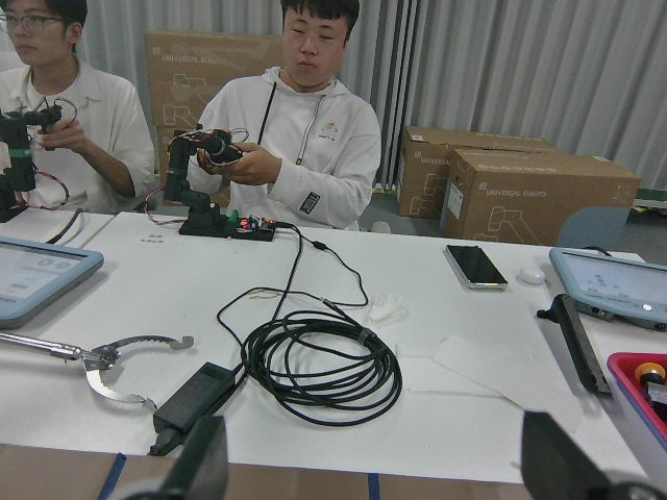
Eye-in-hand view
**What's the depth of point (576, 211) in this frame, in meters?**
Point (576, 211) sits about 2.568 m away.

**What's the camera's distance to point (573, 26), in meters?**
The depth is 2.895 m.

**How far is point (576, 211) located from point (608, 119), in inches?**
Looks like 39.0 in.

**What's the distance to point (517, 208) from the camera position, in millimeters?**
Looks like 2522 mm.

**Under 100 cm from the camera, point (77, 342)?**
yep

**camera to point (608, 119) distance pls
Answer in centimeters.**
Somewhere near 313.5 cm.

